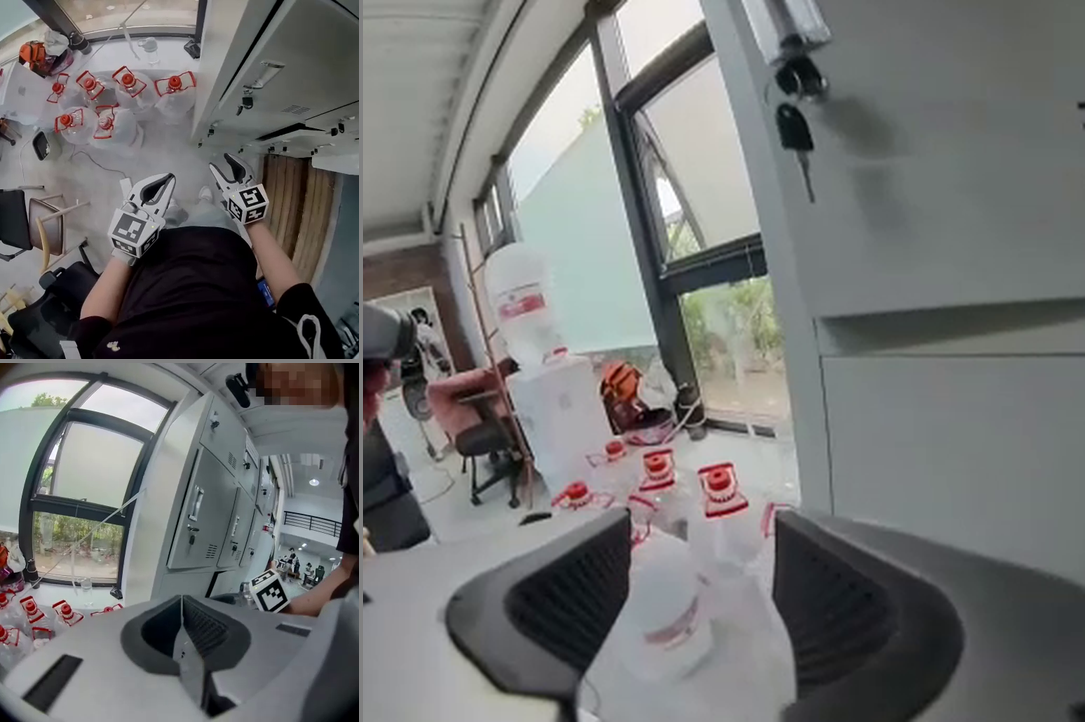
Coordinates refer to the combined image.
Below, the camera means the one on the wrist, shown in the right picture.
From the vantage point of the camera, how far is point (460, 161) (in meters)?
2.074

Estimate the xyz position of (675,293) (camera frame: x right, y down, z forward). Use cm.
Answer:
(-21.5, -30.4, 139.8)

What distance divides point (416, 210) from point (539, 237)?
2833 mm

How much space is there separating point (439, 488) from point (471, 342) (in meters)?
2.115

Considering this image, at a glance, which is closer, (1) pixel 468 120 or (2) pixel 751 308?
(2) pixel 751 308

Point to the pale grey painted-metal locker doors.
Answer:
(1000, 149)

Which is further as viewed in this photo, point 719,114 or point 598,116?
point 598,116

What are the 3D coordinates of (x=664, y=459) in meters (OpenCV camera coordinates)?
(-0.200, 0.344, 1.060)

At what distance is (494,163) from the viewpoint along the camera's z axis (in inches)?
89.81

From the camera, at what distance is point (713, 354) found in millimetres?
1429

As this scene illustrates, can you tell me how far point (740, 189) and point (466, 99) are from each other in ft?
7.565

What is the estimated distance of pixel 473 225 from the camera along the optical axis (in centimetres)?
290.1

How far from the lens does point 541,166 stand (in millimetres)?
1855

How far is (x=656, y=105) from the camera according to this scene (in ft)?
3.747

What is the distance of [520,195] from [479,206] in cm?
140.7

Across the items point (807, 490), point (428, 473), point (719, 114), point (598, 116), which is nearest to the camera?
point (807, 490)

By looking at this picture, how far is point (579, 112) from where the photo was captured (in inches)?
56.97

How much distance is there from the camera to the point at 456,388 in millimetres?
1829
